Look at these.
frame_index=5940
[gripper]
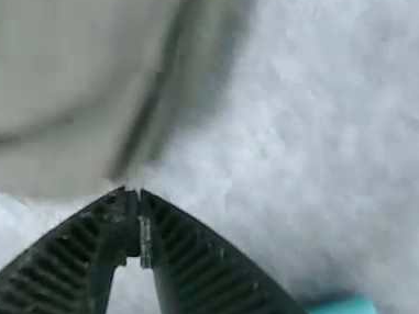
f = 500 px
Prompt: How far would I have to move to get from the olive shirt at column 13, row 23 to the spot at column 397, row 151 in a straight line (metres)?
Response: ~0.154 m

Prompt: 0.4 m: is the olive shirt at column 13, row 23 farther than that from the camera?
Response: nope

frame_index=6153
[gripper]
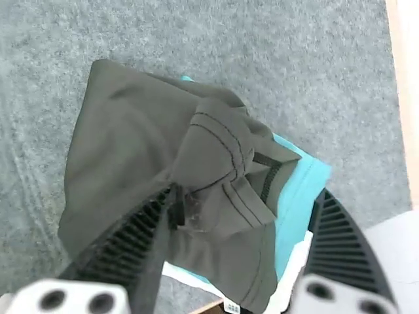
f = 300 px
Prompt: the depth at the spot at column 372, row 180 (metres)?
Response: ~0.339 m

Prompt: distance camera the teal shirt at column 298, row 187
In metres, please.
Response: ~0.258 m

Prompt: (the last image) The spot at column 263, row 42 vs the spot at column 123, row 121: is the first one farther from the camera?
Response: yep

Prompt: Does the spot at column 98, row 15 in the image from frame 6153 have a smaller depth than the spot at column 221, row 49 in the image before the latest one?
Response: nope

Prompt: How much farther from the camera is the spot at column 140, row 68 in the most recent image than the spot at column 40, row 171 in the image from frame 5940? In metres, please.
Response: 0.039 m

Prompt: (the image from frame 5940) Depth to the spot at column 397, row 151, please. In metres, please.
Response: ~0.205 m

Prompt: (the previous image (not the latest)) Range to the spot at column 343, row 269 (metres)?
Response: ~0.238 m

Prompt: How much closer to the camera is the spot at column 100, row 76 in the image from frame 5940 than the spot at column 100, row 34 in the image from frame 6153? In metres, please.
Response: 0.048 m

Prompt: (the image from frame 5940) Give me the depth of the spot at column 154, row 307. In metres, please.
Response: ~0.249 m

